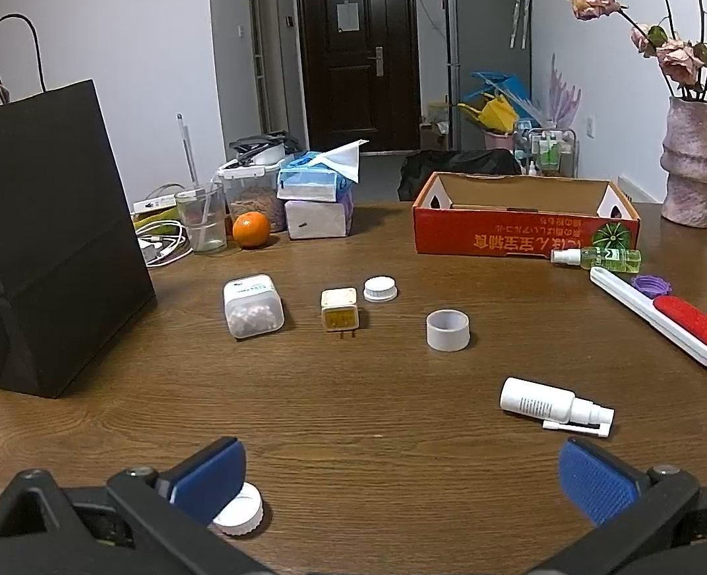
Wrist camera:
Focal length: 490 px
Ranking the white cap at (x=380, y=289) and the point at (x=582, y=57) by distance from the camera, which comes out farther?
The point at (x=582, y=57), by depth.

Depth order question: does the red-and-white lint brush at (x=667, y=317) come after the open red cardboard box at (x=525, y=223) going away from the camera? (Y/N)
N.

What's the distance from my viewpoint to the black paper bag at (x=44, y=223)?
Maybe 481 mm.

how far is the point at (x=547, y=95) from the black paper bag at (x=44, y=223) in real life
It's about 2822 mm.

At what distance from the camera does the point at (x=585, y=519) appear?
Depth: 290 mm.

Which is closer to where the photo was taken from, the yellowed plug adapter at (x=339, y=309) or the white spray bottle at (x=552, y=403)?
The white spray bottle is closer to the camera.

